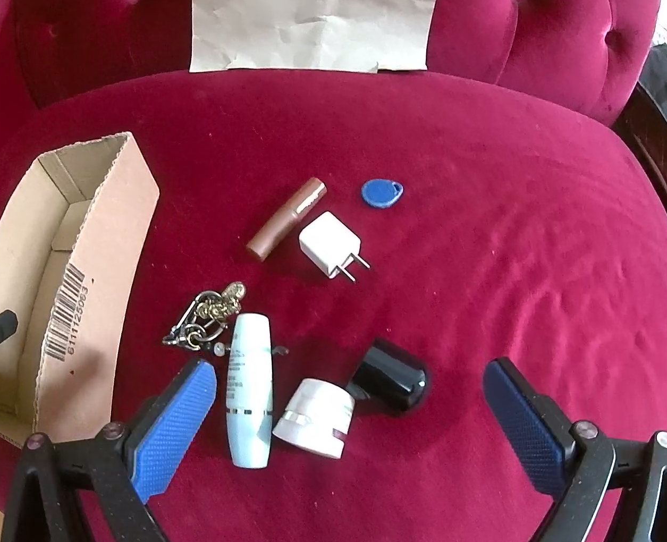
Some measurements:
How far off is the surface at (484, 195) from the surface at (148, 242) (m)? 0.282 m.
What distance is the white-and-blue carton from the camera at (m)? I'd need a view that shows the white-and-blue carton, and this one doesn't.
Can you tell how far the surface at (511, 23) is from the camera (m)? 0.297 m.
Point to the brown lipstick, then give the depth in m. (285, 219), 0.224 m
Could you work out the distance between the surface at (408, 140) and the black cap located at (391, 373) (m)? 0.216 m.
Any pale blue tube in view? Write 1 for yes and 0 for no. 1
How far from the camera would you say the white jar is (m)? 0.153 m.
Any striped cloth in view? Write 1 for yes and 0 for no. 0
